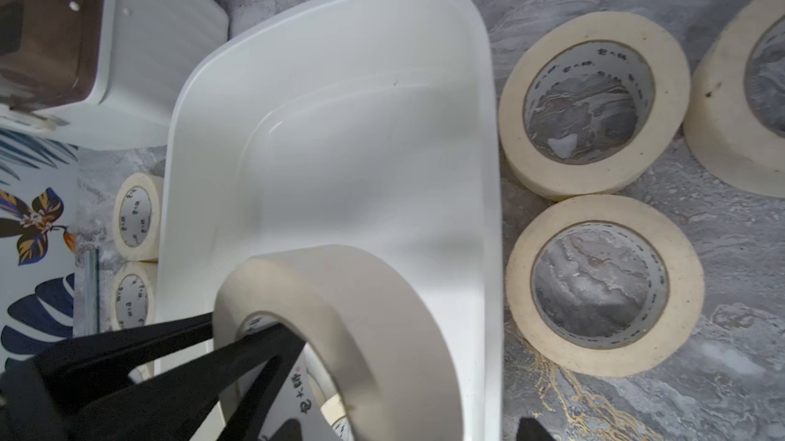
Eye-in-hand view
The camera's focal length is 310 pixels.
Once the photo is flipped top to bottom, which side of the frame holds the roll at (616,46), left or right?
Right.

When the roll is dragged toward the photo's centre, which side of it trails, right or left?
Right.

